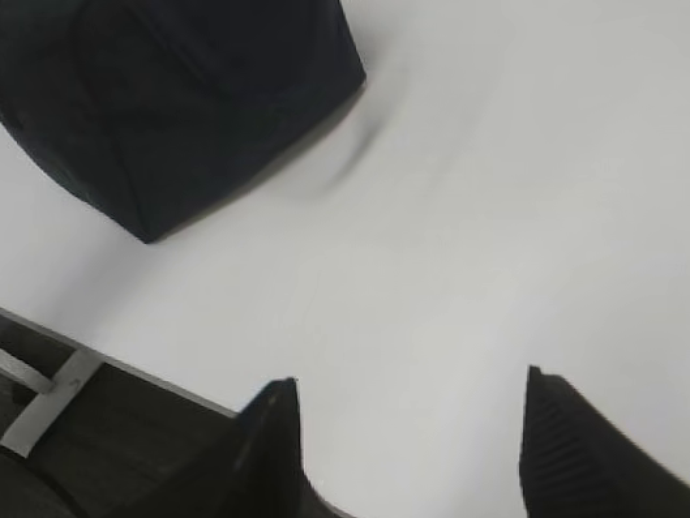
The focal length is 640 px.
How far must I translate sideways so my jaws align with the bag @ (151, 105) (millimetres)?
About 154 mm to the left, I think.
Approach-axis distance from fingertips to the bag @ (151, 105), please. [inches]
Still 12.2 in.
